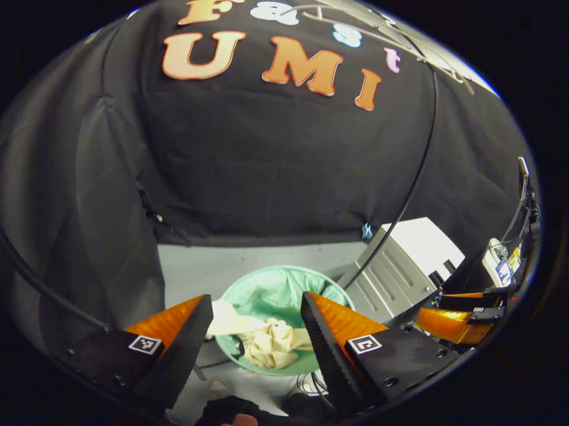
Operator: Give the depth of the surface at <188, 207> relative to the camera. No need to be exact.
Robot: 34 in
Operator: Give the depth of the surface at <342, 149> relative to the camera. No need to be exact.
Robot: 35 in
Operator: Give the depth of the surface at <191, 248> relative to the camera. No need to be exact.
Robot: 37 in
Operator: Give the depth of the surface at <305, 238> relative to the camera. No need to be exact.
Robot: 48 in
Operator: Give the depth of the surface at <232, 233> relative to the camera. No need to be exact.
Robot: 41 in
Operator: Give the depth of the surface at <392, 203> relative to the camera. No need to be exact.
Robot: 42 in
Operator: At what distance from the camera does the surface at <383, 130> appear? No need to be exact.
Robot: 33 in
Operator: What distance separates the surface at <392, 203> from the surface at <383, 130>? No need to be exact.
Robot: 20 in
